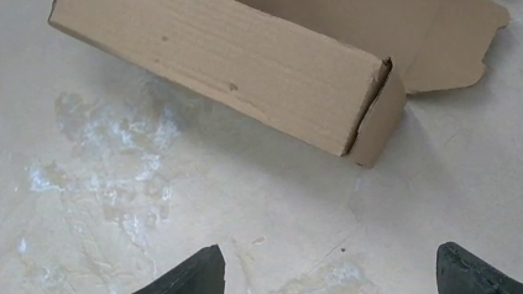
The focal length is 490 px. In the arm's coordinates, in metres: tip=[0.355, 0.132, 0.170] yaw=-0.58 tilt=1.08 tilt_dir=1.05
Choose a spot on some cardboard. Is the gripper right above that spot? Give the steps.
Cardboard: pixel (293, 9)
Going straight down, the gripper lands at: (357, 272)
Gap right in the image ≈ -0.042 m
Gap up in the image ≈ 0.183 m
Image right, in the arm's axes = (cos(yaw), sin(yaw)) = (cos(-0.58), sin(-0.58)) = (0.836, -0.548)
Image up, in the arm's axes = (-sin(yaw), cos(yaw)) = (0.548, 0.836)
Move = gap right × image right + gap up × image up = -0.042 × (0.836, -0.548) + 0.183 × (0.548, 0.836) = (0.065, 0.176) m
Target = tip + move = (0.355, 0.132) + (0.065, 0.176) = (0.420, 0.308) m
Distance to move = √(0.065² + 0.176²) = 0.188 m
Lined up (within 0.02 m)? 0.188 ≥ 0.02, so no
